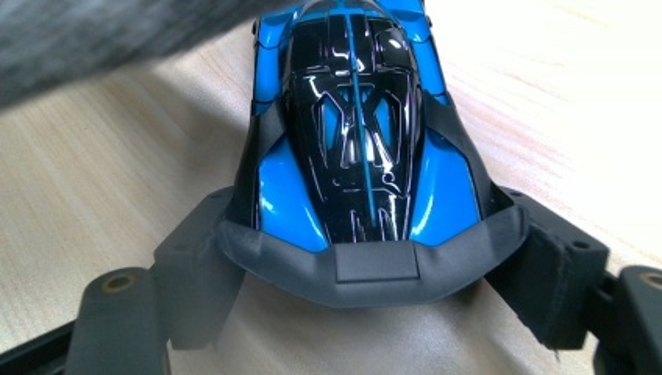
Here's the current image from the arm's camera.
Input: What depth would a depth sensor at the camera report for the spot at (537, 164)?
[1] 58 mm [2] 28 mm [3] 119 mm
Output: 3
Input: Based on this photo, what's the distance between the spot at (373, 161) and the spot at (242, 166)?
[1] 30 mm [2] 50 mm [3] 83 mm
Output: 1
Input: what is distance of the spot at (259, 186) to the camera
[1] 31 mm [2] 74 mm [3] 47 mm [4] 20 mm
Output: 2
